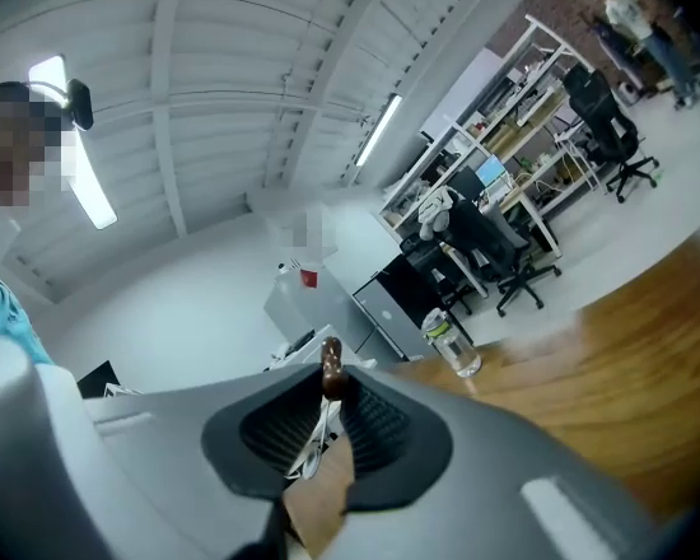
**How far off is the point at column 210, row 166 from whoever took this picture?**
Depth: 213.6 centimeters.

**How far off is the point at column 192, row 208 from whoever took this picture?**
Depth: 242.5 centimeters.

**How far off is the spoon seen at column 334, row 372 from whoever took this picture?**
Depth: 9.6 centimeters.

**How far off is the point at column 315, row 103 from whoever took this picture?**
Depth: 227.3 centimeters.

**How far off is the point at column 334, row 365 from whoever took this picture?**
Depth: 9.9 centimeters.

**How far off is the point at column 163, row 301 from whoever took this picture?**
Depth: 201.6 centimeters.

